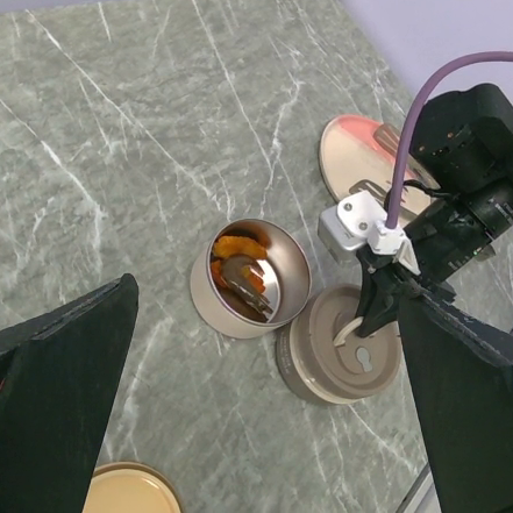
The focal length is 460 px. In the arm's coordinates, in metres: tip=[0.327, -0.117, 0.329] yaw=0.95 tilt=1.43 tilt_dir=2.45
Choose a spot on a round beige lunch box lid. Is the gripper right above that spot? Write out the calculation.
Round beige lunch box lid: at (323, 372)
Spot straight below the gripper: (109, 418)
Offset right in the image ≈ 0.176 m
Offset up in the image ≈ 0.047 m
Image right, in the arm's axes = (cos(yaw), sin(yaw)) = (cos(0.95), sin(0.95)) = (0.582, 0.813)
Image up, in the arm's axes = (-sin(yaw), cos(yaw)) = (-0.813, 0.582)
Move = offset right × image right + offset up × image up = 0.176 × (0.582, 0.813) + 0.047 × (-0.813, 0.582) = (0.064, 0.170) m
Target = tip + move = (0.327, -0.117) + (0.064, 0.170) = (0.391, 0.053) m
Distance to move = √(0.064² + 0.170²) = 0.182 m
Lined up (within 0.02 m)? 0.182 ≥ 0.02, so no
